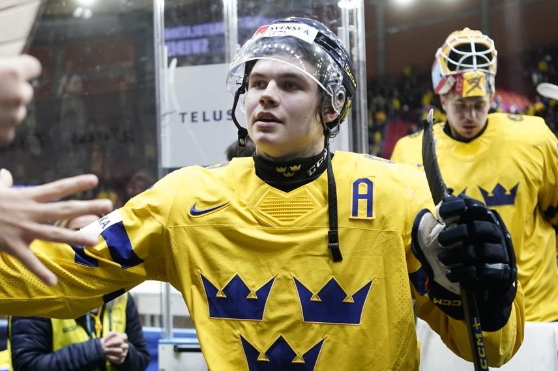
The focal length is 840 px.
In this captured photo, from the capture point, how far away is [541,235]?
3.90 metres

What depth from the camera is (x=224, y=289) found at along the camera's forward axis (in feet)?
6.77

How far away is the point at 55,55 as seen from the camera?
7.75 meters

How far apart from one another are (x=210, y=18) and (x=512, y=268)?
2.86 meters

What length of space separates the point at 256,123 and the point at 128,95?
661 centimetres

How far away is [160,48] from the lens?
4.35 metres

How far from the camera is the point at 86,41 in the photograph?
291 inches

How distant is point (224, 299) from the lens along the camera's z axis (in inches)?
81.2

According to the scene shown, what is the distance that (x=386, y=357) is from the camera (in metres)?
1.99

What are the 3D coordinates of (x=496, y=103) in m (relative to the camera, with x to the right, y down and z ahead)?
(3.24, -1.22, 12.55)

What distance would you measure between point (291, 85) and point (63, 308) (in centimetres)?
81

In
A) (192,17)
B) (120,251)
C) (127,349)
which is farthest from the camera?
(192,17)

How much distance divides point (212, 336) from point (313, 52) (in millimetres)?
781

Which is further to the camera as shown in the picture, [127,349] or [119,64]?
[119,64]

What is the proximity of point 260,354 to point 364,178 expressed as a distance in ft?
1.68

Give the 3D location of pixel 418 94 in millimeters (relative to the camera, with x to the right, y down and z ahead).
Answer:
(2305, -1511, 13873)

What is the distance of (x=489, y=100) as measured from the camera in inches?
164

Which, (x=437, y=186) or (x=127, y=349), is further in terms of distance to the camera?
(x=127, y=349)

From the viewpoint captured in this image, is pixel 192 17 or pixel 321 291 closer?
pixel 321 291

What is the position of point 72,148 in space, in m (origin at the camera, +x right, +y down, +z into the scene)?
(-2.31, -0.41, 9.33)

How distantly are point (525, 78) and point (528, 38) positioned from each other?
60 centimetres

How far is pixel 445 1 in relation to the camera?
13435 mm

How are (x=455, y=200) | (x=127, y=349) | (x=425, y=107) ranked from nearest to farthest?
(x=455, y=200)
(x=127, y=349)
(x=425, y=107)
